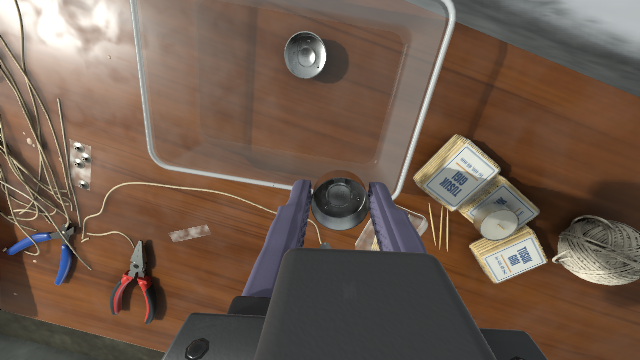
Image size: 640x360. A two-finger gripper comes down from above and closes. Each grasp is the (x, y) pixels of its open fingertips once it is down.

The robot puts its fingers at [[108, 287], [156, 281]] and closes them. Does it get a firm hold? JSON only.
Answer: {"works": true}

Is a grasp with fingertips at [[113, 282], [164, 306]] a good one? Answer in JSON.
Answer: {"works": true}

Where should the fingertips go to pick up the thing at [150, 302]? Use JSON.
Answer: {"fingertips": [[109, 281], [166, 297]]}

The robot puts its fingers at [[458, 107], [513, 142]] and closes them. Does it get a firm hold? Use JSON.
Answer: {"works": false, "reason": "misses"}

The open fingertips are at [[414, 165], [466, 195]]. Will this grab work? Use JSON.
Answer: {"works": true}

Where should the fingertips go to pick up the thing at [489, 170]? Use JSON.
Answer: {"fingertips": [[416, 189], [463, 131]]}

